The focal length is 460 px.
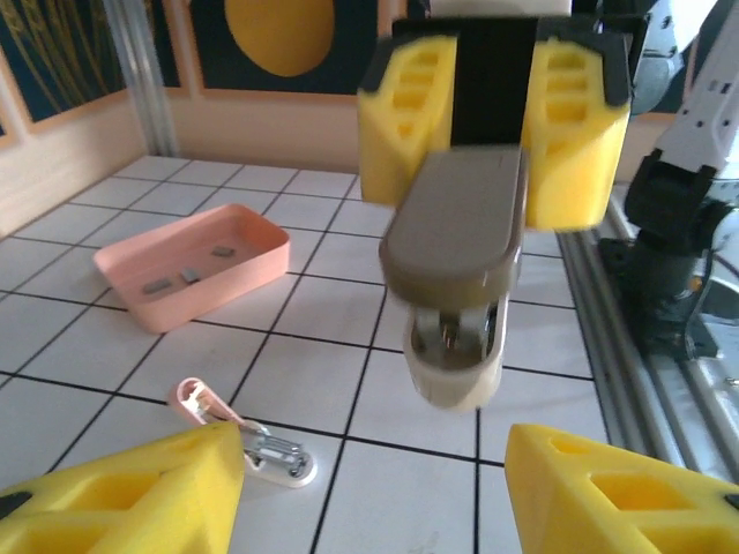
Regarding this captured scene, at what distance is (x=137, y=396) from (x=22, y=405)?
0.091m

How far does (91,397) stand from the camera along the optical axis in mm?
380

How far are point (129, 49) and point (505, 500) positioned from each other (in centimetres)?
84.9

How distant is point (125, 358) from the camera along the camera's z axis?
16.37 inches

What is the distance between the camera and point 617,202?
67.5 cm

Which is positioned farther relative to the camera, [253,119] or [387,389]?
[253,119]

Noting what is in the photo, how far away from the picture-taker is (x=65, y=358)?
41.5 cm

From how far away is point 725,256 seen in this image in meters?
0.561

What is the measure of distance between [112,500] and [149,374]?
0.365 metres

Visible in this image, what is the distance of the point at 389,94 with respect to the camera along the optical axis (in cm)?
13.0

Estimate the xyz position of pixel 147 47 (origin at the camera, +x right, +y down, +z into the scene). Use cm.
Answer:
(-37.2, -39.1, 76.4)

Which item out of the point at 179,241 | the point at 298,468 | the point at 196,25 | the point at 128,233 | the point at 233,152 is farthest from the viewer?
the point at 233,152

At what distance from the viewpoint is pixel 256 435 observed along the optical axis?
32.7cm

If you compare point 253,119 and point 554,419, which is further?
point 253,119

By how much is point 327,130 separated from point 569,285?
0.486 m

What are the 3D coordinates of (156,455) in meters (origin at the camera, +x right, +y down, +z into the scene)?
(-0.035, 0.029, 0.075)

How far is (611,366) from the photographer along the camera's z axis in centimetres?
41.0
